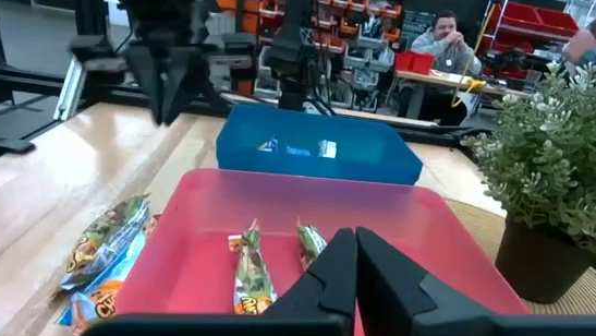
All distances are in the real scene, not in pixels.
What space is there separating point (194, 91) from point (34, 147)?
245mm

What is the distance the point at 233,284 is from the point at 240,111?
0.972 feet

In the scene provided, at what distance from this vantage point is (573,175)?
0.25 m

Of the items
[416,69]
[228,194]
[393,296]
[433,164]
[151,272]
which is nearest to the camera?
[393,296]

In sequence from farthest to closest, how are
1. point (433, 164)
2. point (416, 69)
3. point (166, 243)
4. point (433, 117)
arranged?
point (433, 117) > point (416, 69) > point (433, 164) > point (166, 243)

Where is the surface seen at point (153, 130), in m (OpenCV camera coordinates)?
(-0.230, -0.059, 0.579)

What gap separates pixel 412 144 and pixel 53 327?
0.62 meters

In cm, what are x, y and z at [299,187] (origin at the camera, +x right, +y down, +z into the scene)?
(0.2, 2.0, 36.8)

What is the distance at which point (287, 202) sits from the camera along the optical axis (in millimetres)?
370

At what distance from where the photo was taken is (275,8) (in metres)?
2.20

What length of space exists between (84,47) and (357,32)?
1847mm

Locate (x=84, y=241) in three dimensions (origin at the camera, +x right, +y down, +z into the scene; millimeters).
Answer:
(-174, 61, 296)

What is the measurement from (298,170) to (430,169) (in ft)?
0.96

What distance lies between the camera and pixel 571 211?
249 millimetres

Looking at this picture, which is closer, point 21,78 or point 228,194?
point 228,194

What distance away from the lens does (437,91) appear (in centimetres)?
236.6

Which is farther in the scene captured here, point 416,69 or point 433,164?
point 416,69

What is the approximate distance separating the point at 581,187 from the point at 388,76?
1996mm

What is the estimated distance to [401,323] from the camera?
0.191ft

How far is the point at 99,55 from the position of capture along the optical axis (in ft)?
1.27

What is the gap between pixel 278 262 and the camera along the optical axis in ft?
1.09

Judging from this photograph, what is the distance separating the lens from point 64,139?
1.663 feet

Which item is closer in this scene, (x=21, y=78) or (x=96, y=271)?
(x=96, y=271)
